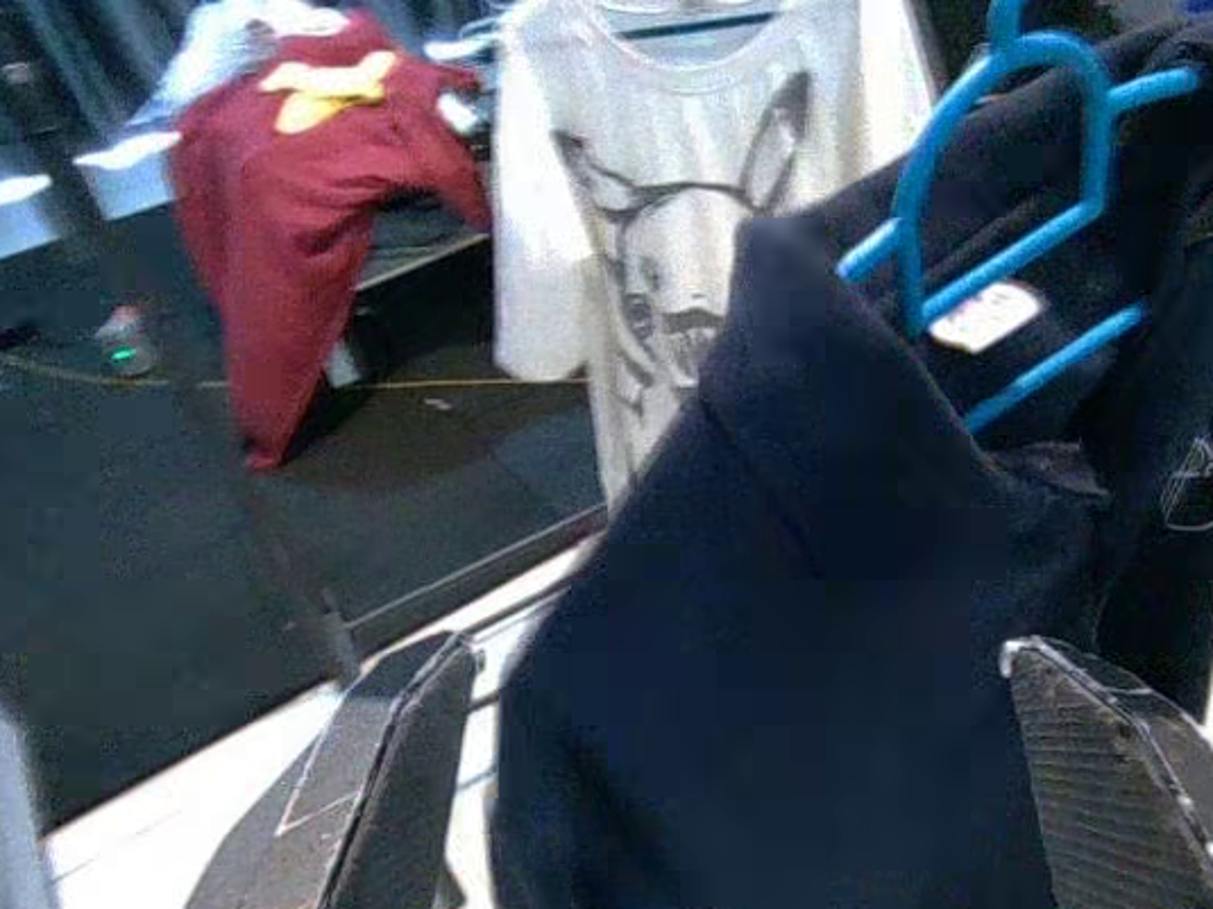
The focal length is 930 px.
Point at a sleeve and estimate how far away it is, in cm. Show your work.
Location: (547, 259)
Edges: (495, 204), (577, 203)
Size in the image = sqrt((577 - 495)^2 + (204 - 203)^2) = 82 px
Actual size: about 8.0 cm
Distance = focal length * actual size / size in the image = 930 * 8.0 / 82 = 90.7 cm
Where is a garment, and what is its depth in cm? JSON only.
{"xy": [638, 148], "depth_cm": 82.3}
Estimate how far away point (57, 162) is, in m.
0.62
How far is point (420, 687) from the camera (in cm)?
9.2
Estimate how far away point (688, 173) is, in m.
0.82
